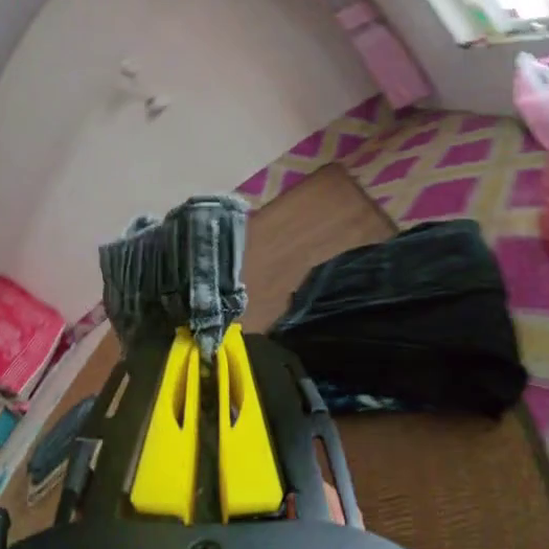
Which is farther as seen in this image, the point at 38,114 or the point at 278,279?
the point at 38,114

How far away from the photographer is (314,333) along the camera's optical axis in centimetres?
46.6

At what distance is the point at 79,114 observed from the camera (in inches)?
65.67

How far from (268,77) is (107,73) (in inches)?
40.72

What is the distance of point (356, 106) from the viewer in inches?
64.91

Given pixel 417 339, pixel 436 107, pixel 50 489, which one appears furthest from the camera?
pixel 436 107

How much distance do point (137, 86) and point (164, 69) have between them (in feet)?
0.69

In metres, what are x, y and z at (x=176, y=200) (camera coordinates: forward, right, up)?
(1.999, -0.669, 0.537)

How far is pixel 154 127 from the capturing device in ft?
5.73

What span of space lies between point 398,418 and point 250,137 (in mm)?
1791

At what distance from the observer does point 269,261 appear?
1.12 meters

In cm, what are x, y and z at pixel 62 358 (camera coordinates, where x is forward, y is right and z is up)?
(259.0, -229.5, -84.7)

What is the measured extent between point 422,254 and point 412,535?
378 mm

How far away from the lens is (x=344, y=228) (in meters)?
0.95

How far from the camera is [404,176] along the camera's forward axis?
0.99 meters

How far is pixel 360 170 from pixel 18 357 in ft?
10.52

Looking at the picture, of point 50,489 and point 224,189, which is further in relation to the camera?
point 224,189

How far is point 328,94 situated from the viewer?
1630 millimetres

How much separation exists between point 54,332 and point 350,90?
3.33m

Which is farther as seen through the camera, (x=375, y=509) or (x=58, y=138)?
(x=58, y=138)

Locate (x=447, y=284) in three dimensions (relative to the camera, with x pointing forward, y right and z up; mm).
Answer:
(367, 229, -6)

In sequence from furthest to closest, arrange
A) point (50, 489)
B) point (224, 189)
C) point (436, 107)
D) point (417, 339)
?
point (224, 189) → point (436, 107) → point (50, 489) → point (417, 339)

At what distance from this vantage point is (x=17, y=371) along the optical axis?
6.664ft
